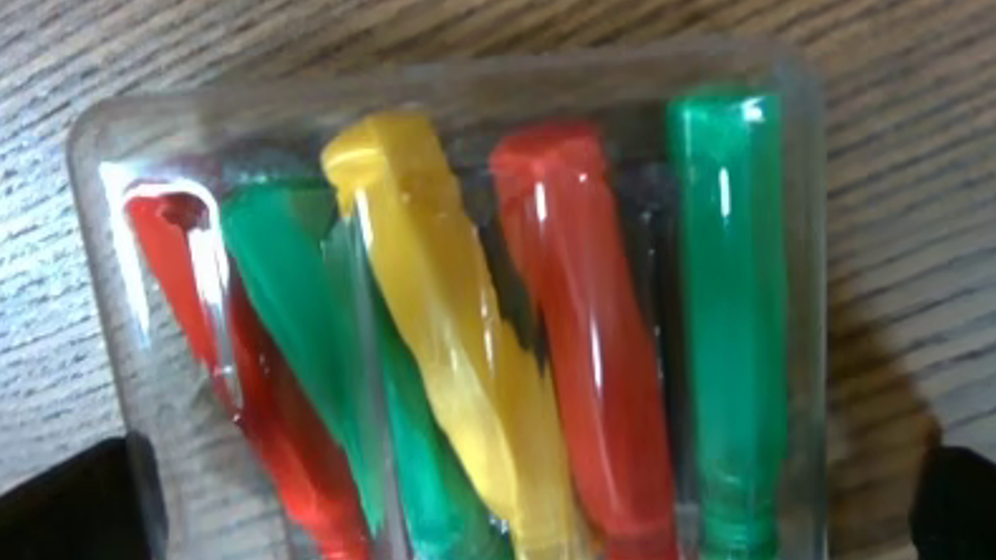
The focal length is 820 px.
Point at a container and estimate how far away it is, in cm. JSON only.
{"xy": [457, 271], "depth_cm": 7.5}
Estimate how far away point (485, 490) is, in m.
0.08
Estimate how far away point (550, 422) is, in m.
0.08
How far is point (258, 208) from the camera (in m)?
0.07
